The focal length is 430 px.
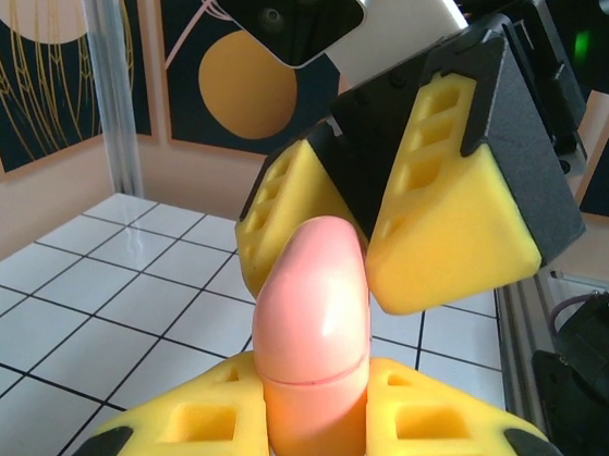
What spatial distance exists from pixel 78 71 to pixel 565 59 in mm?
770

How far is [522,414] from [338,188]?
426 millimetres

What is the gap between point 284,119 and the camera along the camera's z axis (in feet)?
2.385

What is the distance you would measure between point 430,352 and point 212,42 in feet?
1.888

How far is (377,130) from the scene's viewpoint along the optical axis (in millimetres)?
166

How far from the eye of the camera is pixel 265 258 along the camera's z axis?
0.136 meters

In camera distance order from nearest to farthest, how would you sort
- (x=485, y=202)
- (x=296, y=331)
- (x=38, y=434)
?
(x=296, y=331)
(x=485, y=202)
(x=38, y=434)

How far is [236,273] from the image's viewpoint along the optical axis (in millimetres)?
640

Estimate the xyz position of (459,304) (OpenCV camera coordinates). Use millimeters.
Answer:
(222, 109, 616)

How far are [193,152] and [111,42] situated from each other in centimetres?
22.7

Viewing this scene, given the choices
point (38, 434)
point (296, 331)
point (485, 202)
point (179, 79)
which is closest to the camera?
point (296, 331)

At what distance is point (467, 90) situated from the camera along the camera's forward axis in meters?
0.108

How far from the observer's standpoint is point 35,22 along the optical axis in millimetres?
620

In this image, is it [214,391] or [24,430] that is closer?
[214,391]

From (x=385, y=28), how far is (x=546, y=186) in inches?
3.21

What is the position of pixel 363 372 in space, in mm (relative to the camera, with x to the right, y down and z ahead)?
(10, 25, 75)

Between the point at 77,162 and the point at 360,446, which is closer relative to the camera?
the point at 360,446

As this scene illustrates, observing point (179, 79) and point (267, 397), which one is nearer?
point (267, 397)

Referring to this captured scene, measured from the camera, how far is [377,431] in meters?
0.063

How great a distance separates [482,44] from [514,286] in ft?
2.060

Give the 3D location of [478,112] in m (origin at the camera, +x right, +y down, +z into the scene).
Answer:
(0.040, -0.027, 0.099)

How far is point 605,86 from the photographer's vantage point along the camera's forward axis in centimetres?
20.0

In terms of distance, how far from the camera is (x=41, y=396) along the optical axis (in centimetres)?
43.8
